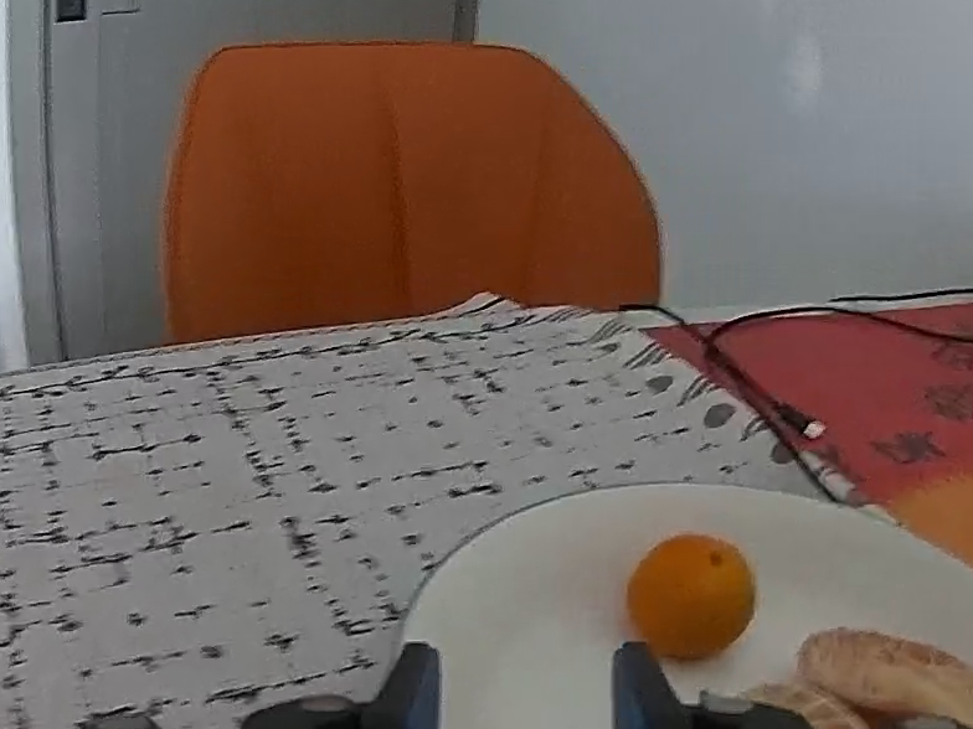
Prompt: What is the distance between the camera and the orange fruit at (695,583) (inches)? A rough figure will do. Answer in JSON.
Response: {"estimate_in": 11}

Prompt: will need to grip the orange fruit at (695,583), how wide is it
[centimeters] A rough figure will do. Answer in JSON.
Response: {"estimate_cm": 4}

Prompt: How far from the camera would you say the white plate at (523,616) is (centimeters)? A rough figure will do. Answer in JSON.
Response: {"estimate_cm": 28}

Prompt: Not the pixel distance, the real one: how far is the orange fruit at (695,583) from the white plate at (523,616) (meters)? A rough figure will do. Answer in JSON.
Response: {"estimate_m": 0.05}

